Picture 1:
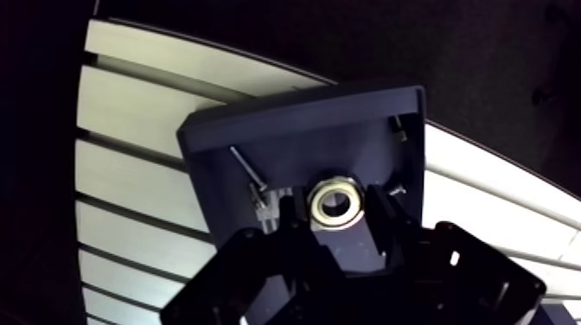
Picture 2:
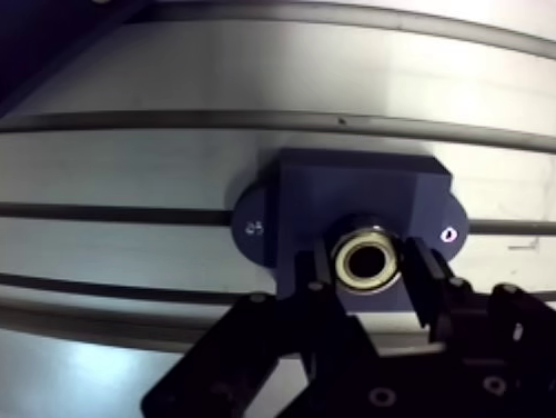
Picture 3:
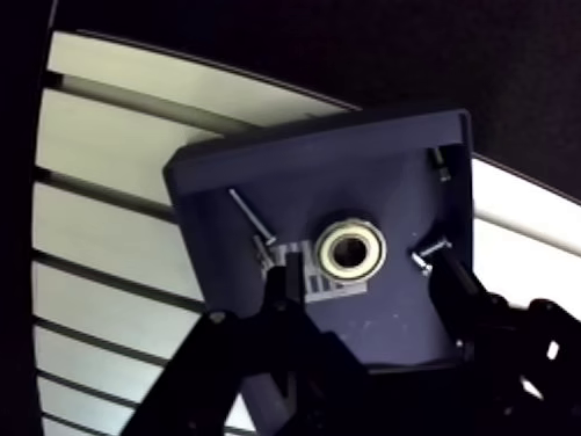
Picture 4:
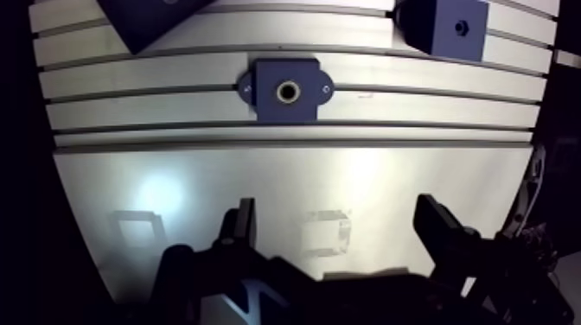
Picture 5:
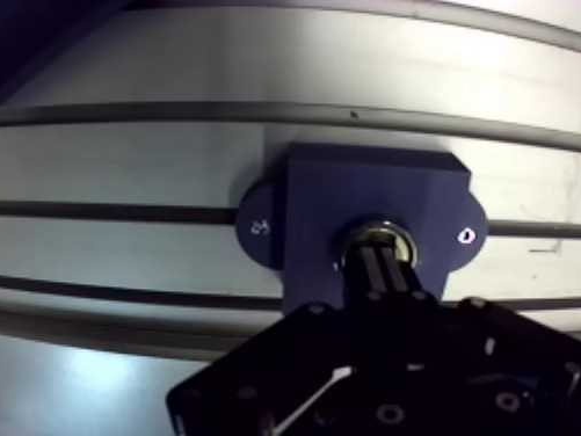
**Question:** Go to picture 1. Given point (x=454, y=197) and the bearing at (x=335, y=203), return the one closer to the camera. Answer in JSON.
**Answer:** {"estimate": "bearing at (x=335, y=203)"}

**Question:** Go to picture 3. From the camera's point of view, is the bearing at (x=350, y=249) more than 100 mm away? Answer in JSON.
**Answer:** {"estimate": true}

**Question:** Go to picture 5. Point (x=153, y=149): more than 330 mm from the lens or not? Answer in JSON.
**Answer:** {"estimate": false}

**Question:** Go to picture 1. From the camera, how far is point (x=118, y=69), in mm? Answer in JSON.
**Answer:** {"estimate_mm": 177}

